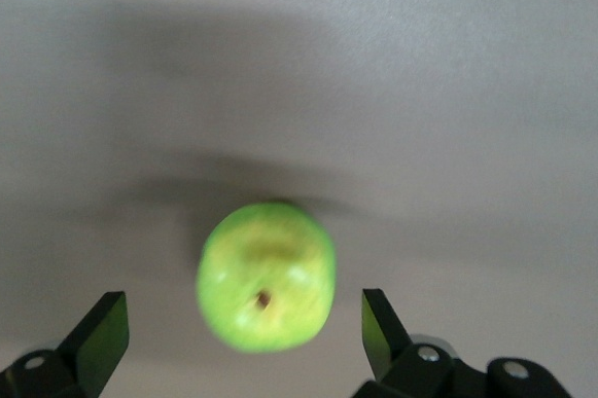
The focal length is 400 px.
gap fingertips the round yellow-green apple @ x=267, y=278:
4.3 cm
